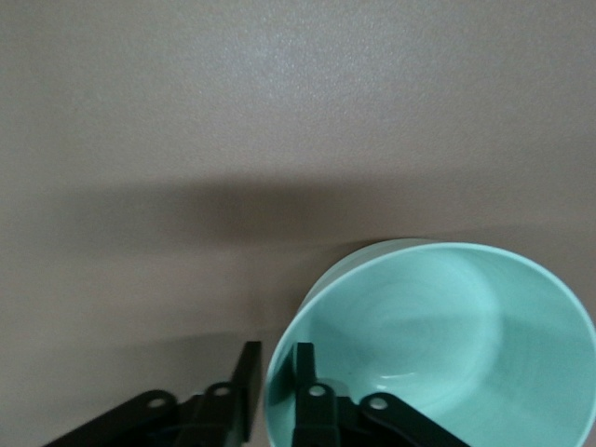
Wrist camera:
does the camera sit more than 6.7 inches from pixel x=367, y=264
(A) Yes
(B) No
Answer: (B) No
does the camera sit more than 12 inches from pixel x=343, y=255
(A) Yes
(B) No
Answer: (B) No
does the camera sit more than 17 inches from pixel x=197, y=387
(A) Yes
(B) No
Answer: (B) No
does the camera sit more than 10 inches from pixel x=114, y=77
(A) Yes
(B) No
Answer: (B) No
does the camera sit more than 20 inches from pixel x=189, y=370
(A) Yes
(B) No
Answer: (B) No
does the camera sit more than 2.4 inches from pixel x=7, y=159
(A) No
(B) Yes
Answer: (B) Yes
